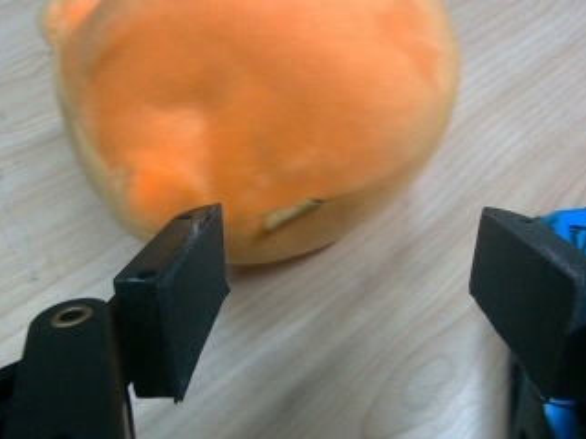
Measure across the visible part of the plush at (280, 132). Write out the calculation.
Real size ~ 12.6 cm
Opposite edges: (68, 132), (444, 132)
Apparent size = 444 - 68 = 376 px
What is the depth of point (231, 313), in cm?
16.8
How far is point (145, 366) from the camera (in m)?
0.068
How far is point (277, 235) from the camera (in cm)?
13.6
